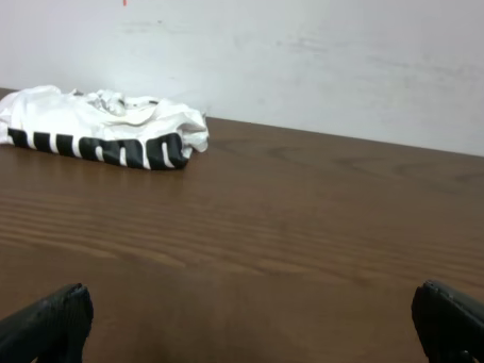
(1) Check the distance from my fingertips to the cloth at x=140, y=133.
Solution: approximately 39.5 centimetres
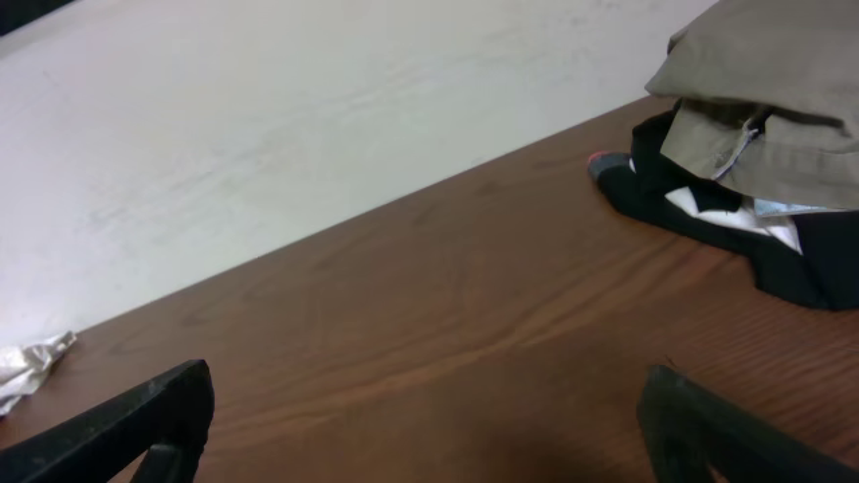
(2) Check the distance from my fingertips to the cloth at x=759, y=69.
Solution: approximately 30.8 centimetres
